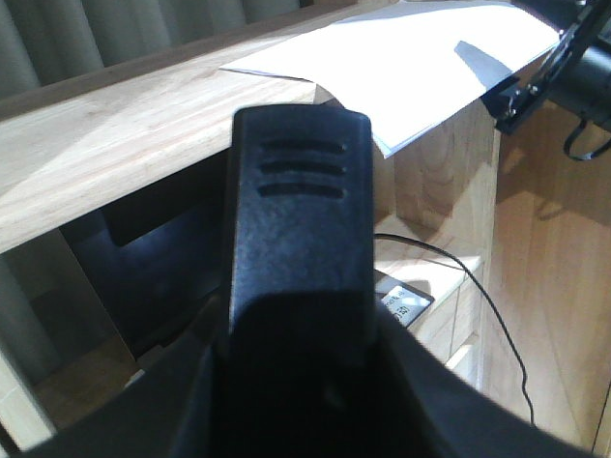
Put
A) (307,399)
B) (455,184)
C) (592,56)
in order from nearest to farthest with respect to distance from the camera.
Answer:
(307,399), (592,56), (455,184)

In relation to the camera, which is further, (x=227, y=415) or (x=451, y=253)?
(x=451, y=253)

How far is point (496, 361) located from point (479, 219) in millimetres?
358

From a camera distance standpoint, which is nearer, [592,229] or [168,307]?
[168,307]

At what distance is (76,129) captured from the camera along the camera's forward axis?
35.1 cm

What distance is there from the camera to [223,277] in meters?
0.097

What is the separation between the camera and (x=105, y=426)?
68 millimetres

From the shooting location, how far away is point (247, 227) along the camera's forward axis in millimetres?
98

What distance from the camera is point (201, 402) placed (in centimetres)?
8.5

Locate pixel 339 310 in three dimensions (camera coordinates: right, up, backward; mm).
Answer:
(7, -16, -97)

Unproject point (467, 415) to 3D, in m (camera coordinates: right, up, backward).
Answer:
(0.025, -0.028, -0.076)

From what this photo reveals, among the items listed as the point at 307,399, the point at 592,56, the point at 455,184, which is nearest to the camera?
the point at 307,399

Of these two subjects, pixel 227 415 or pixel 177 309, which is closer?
pixel 227 415

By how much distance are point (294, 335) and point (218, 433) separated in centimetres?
2.4

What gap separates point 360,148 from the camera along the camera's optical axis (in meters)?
0.104

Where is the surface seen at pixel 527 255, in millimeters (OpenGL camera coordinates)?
(372, -44, -822)

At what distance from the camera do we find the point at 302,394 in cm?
9.4

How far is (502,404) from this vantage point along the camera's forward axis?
1.019 meters

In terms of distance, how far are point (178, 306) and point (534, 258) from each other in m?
0.579

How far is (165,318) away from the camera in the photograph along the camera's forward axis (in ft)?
2.033

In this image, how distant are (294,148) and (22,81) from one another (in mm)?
586

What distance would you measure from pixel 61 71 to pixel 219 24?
0.765ft
